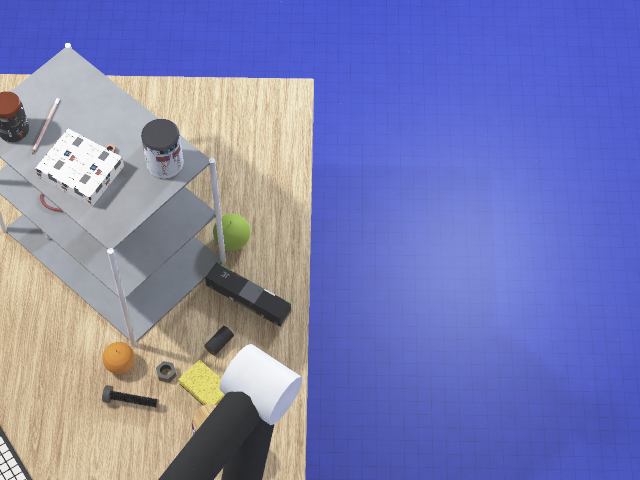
How far would I have to move to get from the box at column 248, row 294 to the battery at column 219, row 340 in a straight line? Tell me briefly.
Answer:
Around 0.12m.
How far away from the viewer does the can at column 162, row 148 sit? Tell me briefly.
Answer:
Roughly 2.78m.
Work out how far the sponge at column 202, row 384 is from the camera's viewpoint. Answer in a sentence.
Answer:
The depth is 3.09m.
distance from camera to the box at column 248, row 294? Answer in a sentence.
Answer:
I'd estimate 3.18m.
What is the distance between the camera and the battery at column 219, row 340? Answer in a sentence.
Answer:
The camera is 3.14m from the battery at column 219, row 340.
camera to the surface at column 194, row 271 distance pls
Tell me briefly.
Answer:
Close to 3.25m.
Need the farther of the surface at column 601, row 31 and the surface at column 9, row 456 from the camera. Answer in a sentence.
Answer:
That's the surface at column 601, row 31.
